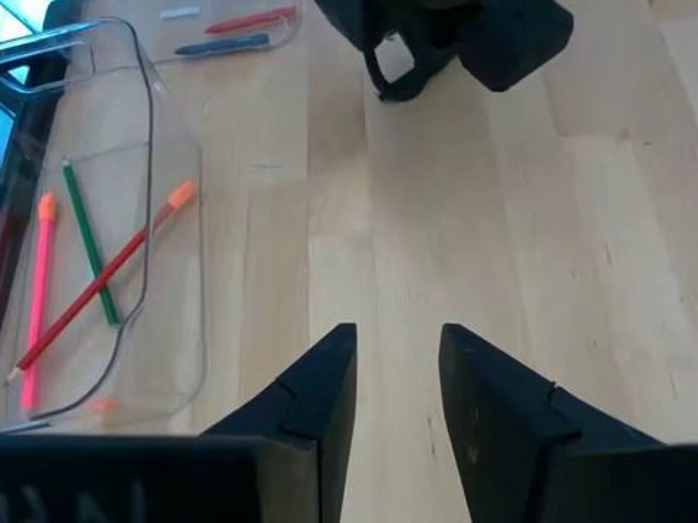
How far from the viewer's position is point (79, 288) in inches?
14.12

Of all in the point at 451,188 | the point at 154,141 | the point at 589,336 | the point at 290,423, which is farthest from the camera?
the point at 154,141

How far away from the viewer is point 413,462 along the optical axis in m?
0.273

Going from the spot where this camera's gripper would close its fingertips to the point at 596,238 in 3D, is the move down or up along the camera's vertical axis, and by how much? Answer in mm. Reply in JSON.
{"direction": "up", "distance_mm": 35}

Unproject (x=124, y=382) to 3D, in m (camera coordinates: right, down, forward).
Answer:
(-0.155, 0.084, 0.325)

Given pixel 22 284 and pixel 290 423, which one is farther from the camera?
pixel 22 284

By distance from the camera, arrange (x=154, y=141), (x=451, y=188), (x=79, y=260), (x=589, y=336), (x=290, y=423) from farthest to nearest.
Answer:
(x=154, y=141), (x=79, y=260), (x=451, y=188), (x=589, y=336), (x=290, y=423)

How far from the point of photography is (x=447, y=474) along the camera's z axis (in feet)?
0.879

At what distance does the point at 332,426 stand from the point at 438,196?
28.7 centimetres

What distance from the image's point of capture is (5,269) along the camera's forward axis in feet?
1.226

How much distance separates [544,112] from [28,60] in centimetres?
47.3

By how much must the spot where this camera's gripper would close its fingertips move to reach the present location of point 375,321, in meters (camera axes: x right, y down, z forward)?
(0.006, 0.020, 0.202)

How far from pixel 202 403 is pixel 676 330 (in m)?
0.299

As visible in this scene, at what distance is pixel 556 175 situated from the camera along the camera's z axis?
12.96 inches

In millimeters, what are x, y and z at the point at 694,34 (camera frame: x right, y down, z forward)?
(265, -175, 355)

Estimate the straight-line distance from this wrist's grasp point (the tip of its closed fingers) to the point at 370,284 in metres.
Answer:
0.213

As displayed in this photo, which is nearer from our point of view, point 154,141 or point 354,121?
point 354,121

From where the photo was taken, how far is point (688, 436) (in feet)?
0.831

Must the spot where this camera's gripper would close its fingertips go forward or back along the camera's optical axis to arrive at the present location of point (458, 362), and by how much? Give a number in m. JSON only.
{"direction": "back", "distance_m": 0.023}

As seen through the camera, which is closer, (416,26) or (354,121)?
(416,26)

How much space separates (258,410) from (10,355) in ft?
1.218

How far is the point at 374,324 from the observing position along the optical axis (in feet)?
1.018

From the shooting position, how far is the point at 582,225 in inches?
12.25

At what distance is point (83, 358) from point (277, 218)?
17.0cm

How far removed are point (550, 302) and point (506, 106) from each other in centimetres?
15.8

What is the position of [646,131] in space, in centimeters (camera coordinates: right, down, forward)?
(21.2, -9.3, 33.0)

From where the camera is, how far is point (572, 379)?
27.6 cm
